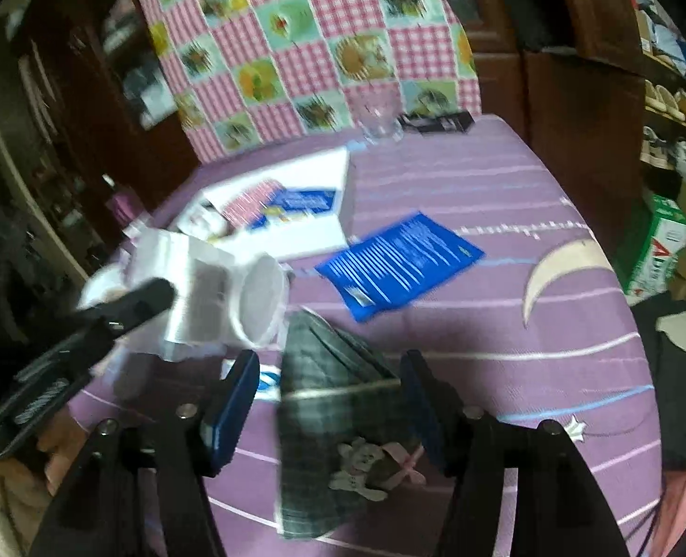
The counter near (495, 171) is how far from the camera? approximately 319 mm
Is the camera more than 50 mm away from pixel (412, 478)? yes
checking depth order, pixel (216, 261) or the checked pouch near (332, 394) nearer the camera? the checked pouch near (332, 394)
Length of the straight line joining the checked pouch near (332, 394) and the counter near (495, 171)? approximately 342 mm
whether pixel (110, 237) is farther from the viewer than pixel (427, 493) yes
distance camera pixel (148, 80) approximately 621 mm
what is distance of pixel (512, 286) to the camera approximately 196 mm
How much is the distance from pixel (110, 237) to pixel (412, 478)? approximately 1762 mm
